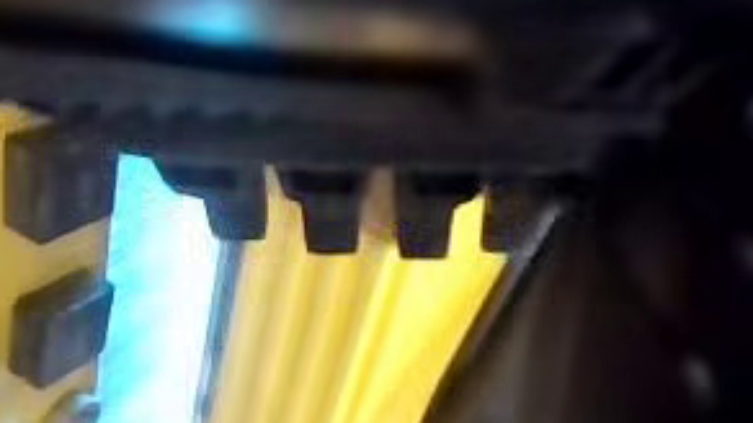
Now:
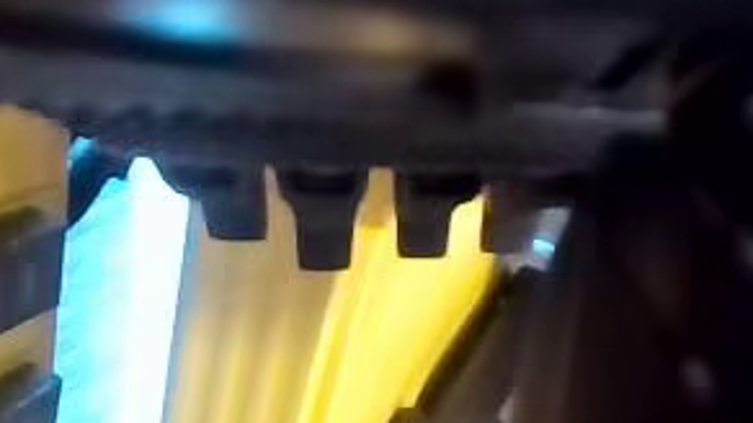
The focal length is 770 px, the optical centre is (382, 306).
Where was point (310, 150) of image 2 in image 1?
on the gripper
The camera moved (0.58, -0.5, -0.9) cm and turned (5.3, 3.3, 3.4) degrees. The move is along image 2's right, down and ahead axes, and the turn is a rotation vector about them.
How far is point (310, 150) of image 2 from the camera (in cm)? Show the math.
Match in image 1: it moves with the camera, so can't triangulate
Depth by eye ~ 7.1 cm
